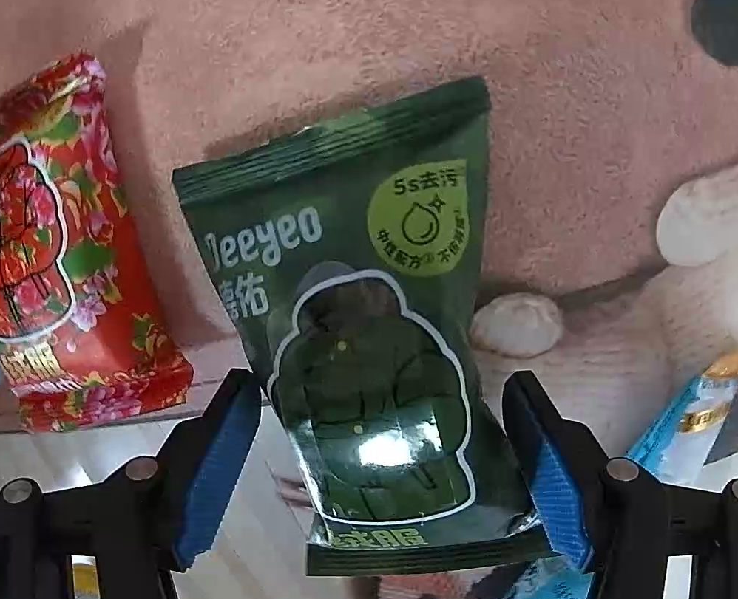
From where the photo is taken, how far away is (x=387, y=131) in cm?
9.0

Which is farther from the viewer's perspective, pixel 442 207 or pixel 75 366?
pixel 75 366

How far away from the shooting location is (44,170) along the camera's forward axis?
101 millimetres

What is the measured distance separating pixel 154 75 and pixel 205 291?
0.214ft

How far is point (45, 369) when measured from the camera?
114 millimetres

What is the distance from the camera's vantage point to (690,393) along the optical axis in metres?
0.114

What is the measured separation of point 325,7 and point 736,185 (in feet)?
0.405

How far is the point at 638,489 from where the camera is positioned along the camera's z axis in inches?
2.55

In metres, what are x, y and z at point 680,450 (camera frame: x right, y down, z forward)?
(0.097, 0.050, 0.113)

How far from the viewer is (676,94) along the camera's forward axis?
3.58 inches

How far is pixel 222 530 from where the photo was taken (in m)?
0.160

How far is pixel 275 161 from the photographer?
0.091 meters

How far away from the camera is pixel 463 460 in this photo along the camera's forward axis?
9.7 centimetres

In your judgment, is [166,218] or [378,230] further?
[166,218]

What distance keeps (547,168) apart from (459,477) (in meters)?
0.077

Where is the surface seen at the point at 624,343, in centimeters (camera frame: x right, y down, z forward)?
(7.2, 1.4, 11.4)

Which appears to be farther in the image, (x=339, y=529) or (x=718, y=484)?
(x=718, y=484)

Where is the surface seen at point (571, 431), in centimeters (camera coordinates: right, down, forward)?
(4.1, 2.8, 8.4)

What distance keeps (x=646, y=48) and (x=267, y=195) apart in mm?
103

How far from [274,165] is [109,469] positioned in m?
0.152

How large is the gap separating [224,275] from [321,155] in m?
0.034
